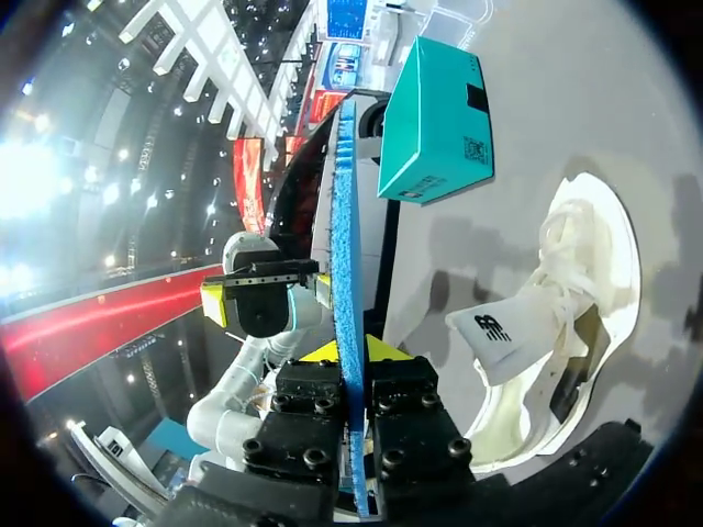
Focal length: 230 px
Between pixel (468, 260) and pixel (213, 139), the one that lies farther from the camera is pixel (213, 139).
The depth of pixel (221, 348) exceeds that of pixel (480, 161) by 5.35 m.
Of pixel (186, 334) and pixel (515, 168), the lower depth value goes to pixel (515, 168).
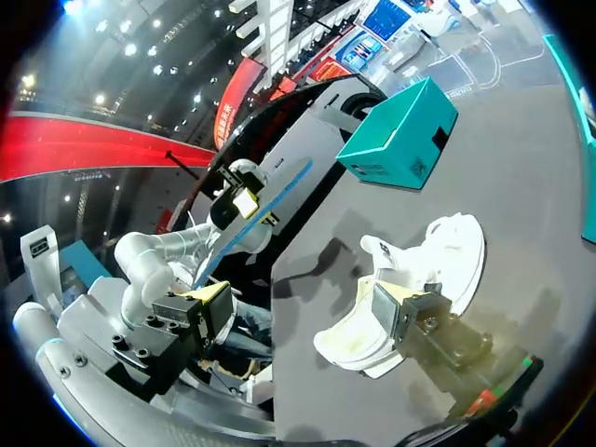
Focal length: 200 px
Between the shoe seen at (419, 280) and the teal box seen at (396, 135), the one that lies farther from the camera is the teal box.
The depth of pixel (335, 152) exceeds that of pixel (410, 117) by 2.25 m.
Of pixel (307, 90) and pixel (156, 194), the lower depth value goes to pixel (307, 90).
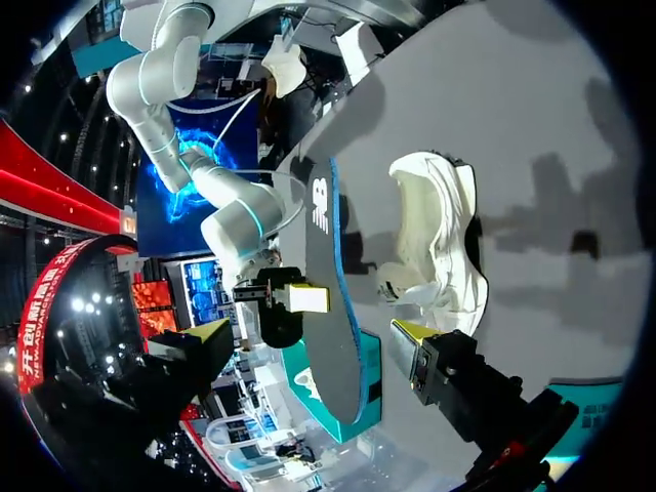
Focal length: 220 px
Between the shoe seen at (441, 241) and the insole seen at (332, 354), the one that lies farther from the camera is the shoe.
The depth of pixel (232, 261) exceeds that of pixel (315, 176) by 0.19 m.
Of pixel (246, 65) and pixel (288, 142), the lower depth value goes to pixel (288, 142).
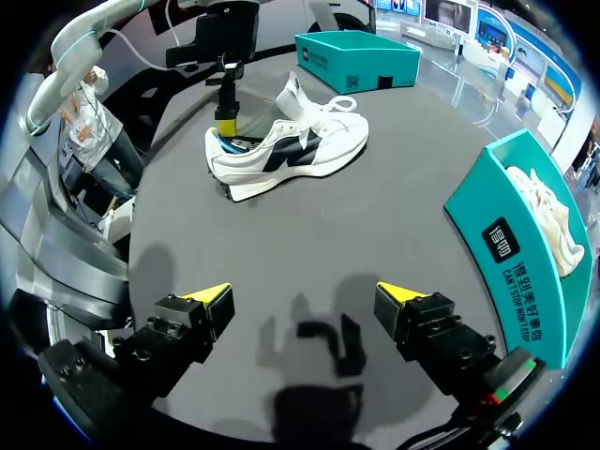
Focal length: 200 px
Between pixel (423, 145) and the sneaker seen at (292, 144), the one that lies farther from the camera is pixel (423, 145).
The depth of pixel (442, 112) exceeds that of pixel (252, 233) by 0.12 m.
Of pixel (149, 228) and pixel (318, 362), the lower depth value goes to pixel (318, 362).
